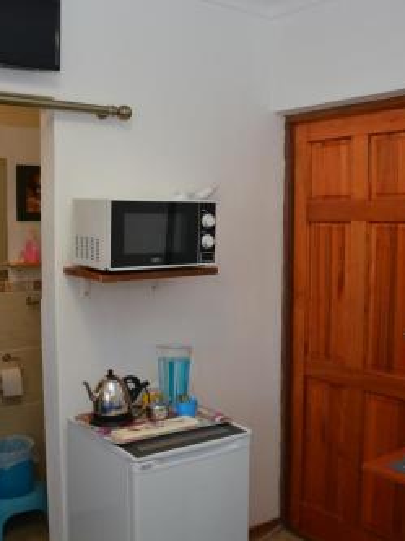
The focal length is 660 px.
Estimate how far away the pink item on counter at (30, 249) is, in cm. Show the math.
Edge pixels: (32, 238), (32, 264)
Actual size ~ 14.3 cm
Size in the image = 264 - 238 = 26 px
Distance from the camera = focal length * actual size / size in the image = 660 * 14.3 / 26 = 363.0 cm
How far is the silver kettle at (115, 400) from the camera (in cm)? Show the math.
Edge pixels: (82, 383), (149, 383)
Actual size ~ 26.3 cm
Size in the image = 149 - 82 = 67 px
Distance from the camera = focal length * actual size / size in the image = 660 * 26.3 / 67 = 259.1 cm
